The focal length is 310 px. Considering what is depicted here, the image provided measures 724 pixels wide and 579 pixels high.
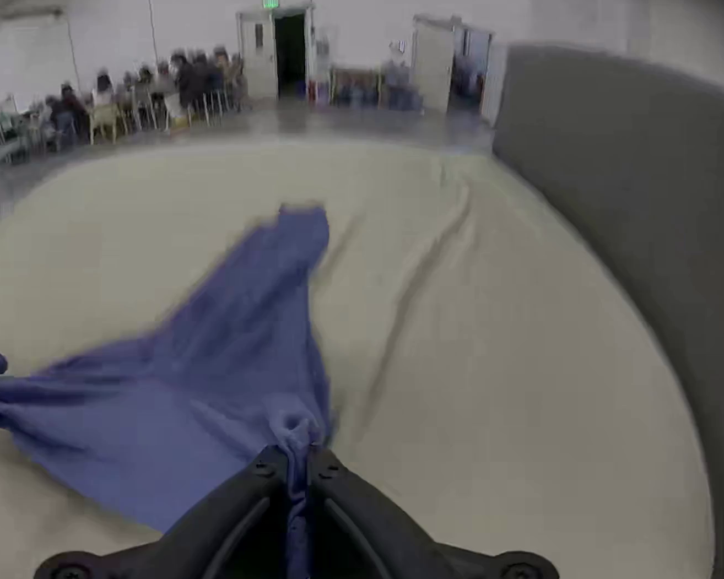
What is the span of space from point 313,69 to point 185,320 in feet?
22.503

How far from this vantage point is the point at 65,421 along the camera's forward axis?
0.197 m

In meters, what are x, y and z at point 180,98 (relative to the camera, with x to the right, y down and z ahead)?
(-2.406, -2.858, 3.462)

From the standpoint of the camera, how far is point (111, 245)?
470mm

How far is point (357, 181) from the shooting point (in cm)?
75.3

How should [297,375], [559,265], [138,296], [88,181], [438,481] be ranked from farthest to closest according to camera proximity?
[88,181], [559,265], [138,296], [297,375], [438,481]

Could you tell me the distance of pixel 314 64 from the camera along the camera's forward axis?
5.351 metres

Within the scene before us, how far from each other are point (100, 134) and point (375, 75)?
5199 millimetres

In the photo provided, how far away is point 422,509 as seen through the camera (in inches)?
8.84

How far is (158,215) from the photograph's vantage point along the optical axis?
56.8 cm

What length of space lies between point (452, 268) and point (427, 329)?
0.151m

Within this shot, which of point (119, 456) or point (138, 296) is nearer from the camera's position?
point (119, 456)

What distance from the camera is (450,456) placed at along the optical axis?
0.871 ft

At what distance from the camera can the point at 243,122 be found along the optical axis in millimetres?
4045

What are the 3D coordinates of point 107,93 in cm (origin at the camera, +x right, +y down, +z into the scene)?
(-363.1, -323.0, 310.8)

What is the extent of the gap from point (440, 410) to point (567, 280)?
1.376ft

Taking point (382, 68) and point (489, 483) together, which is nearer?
point (489, 483)

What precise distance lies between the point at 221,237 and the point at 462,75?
7911mm

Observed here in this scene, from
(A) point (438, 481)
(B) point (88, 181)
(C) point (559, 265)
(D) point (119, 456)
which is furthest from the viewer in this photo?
(B) point (88, 181)

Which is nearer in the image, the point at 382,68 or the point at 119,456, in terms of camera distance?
the point at 119,456

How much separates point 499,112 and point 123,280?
131.6 cm

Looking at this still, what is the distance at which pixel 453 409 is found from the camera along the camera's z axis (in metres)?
0.307

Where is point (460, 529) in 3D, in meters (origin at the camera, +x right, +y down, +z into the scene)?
(0.097, 0.200, 0.212)
